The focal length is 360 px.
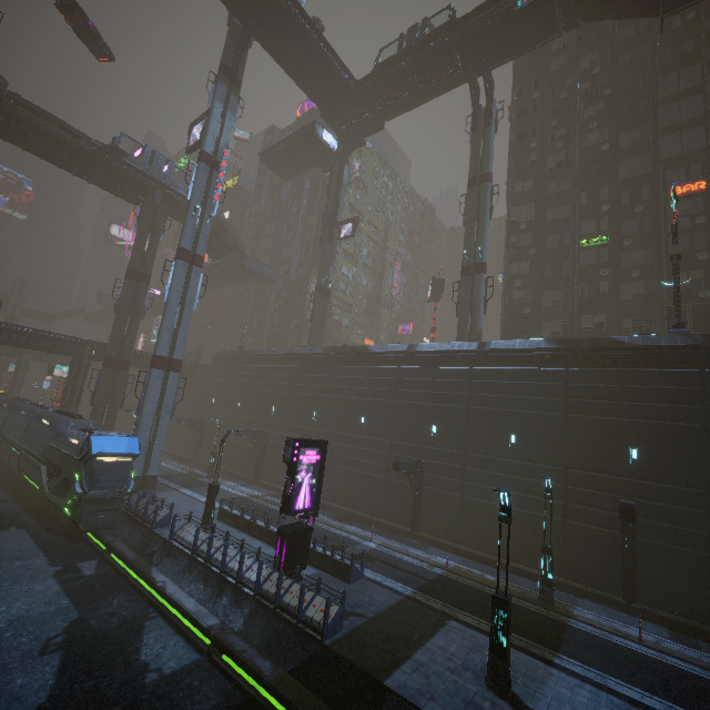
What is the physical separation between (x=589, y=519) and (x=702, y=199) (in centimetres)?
2654

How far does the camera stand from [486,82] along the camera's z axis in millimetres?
33469

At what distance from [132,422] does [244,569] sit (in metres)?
52.7

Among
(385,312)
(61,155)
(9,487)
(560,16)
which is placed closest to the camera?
(9,487)

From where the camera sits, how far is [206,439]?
4362cm

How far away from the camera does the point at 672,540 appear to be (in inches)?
688

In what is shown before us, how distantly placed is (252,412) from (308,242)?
3116 centimetres

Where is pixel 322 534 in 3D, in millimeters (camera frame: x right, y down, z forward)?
(-2038, 11158, 22109)

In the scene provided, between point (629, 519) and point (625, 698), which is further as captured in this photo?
point (629, 519)

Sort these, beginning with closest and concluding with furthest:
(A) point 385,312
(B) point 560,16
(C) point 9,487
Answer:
(C) point 9,487, (B) point 560,16, (A) point 385,312

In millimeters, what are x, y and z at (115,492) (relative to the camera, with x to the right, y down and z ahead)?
(-13258, 7598, 19688)

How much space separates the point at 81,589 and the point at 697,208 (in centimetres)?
4542

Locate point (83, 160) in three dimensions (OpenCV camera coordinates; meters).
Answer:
(-26.43, -18.97, 34.59)

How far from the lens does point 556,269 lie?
112ft

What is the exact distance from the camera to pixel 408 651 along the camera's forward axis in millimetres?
11656

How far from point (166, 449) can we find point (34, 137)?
36.7 metres

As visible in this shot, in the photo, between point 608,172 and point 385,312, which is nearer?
point 608,172

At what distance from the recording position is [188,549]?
17234 mm

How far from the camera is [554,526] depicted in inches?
808

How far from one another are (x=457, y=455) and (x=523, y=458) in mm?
4190

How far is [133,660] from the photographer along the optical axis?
11234 millimetres

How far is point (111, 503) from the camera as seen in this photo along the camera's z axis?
64.8ft
